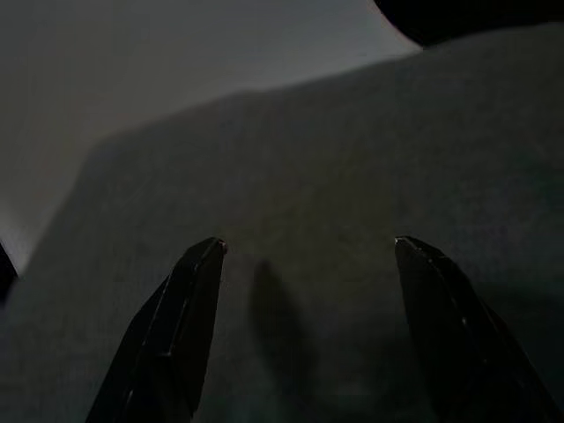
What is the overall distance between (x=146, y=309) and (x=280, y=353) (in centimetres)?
5.7

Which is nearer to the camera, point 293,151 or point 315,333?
point 315,333

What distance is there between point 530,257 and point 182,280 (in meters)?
0.107

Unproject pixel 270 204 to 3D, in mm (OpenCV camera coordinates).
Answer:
(-6, -2, 149)

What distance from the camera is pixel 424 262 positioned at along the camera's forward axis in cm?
9.1

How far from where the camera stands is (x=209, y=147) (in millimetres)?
187

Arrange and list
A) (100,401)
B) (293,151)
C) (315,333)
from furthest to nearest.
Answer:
(293,151) > (315,333) > (100,401)

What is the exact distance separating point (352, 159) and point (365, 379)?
0.281 feet

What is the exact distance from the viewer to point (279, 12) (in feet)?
1.135

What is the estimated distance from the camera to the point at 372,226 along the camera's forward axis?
0.131 metres

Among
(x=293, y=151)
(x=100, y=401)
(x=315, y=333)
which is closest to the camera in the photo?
(x=100, y=401)

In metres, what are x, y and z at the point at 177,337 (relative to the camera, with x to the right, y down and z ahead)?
(-0.021, 0.025, 0.070)

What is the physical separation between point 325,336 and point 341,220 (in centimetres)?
4.3

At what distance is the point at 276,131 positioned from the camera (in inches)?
7.01

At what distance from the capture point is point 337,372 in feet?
0.360

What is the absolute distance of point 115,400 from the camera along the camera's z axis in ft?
0.201

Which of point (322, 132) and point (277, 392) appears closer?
point (277, 392)

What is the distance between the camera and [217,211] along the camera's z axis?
157mm

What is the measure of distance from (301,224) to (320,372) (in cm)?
5.3

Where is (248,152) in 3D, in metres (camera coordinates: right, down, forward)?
(-0.018, -0.028, 0.175)

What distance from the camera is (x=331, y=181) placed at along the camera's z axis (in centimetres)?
14.8

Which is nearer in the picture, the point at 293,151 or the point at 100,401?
the point at 100,401

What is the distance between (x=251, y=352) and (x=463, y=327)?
7.3 cm
